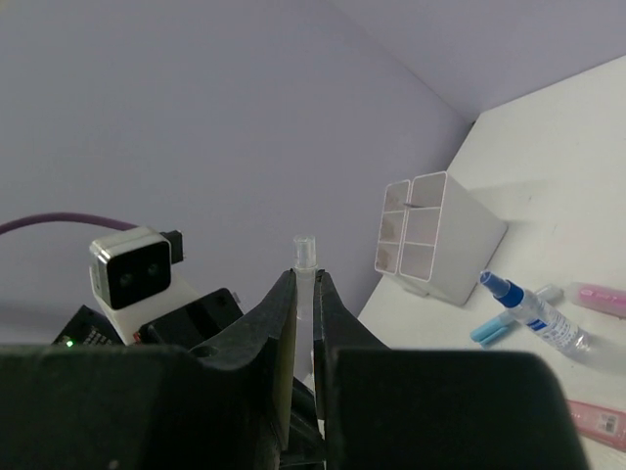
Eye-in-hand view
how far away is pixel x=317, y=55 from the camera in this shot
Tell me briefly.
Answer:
Close to 33.1in.
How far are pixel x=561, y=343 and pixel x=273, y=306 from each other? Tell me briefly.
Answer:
roughly 14.7in
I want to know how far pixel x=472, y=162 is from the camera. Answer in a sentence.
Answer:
I'd say 31.2in.
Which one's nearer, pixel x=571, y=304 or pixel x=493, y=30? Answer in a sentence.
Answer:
Pixel x=571, y=304 is closer to the camera.
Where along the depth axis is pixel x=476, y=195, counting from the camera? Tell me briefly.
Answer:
27.6in from the camera.
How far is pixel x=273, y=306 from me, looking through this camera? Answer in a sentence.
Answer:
I'd say 4.1in.
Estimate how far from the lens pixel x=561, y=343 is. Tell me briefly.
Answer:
Depth: 14.6in.
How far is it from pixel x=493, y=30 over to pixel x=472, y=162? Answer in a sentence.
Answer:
The distance is about 9.6in.
